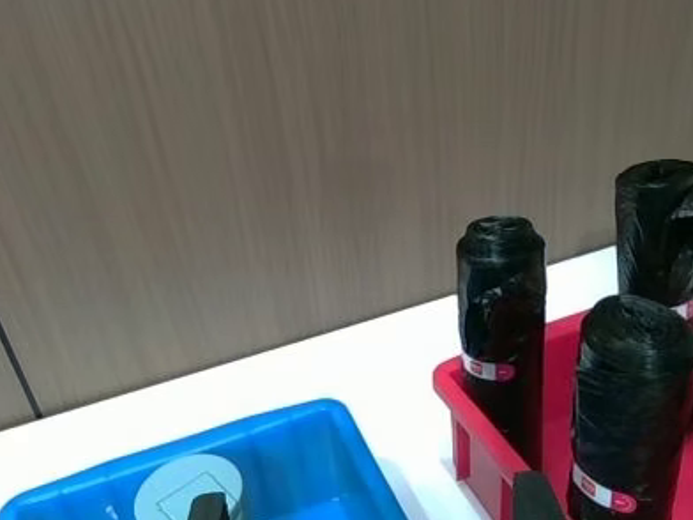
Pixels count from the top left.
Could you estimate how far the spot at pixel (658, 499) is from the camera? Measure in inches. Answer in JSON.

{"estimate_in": 10.4}

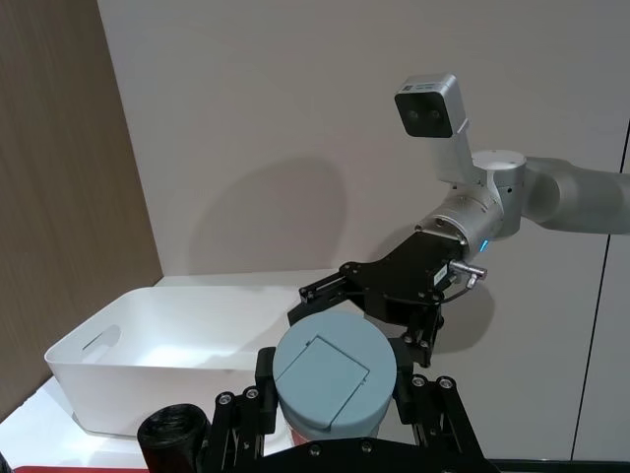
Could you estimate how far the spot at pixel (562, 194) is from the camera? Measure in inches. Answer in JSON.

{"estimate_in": 14.6}

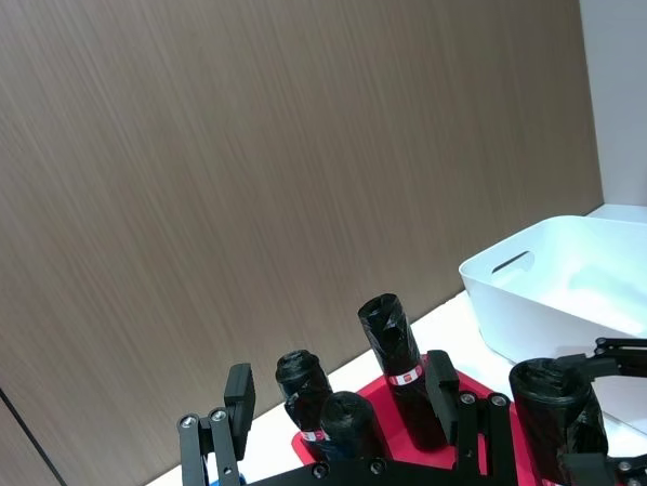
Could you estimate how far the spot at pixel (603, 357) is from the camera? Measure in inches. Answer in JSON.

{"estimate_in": 10.4}

